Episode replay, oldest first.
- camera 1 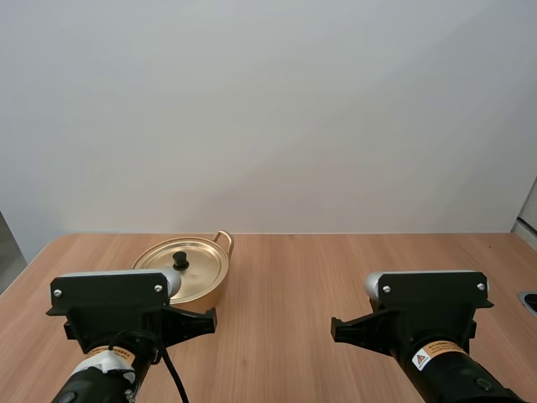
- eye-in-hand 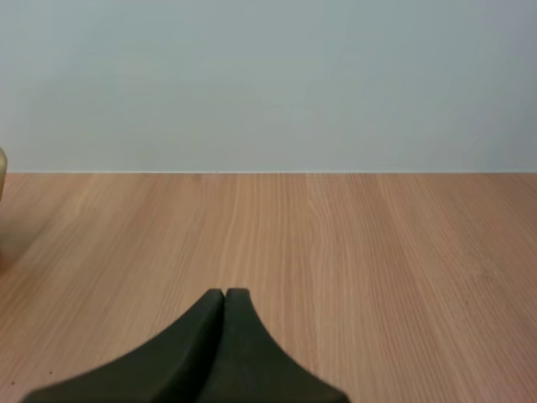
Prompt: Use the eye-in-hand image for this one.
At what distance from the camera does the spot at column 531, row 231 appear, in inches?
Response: Its depth is about 13.1 inches.

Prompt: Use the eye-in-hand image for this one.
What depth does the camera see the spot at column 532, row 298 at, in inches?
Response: I'd say 10.6 inches.

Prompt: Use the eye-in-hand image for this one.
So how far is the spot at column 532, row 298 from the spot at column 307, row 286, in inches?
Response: About 6.8 inches, straight-line.

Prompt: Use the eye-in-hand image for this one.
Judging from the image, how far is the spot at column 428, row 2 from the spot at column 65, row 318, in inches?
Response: Somewhere around 16.0 inches.

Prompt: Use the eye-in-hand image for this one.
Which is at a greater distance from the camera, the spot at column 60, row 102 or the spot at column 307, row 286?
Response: The spot at column 60, row 102 is further.

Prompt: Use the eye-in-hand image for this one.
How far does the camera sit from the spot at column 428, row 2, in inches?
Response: Roughly 12.7 inches from the viewpoint.

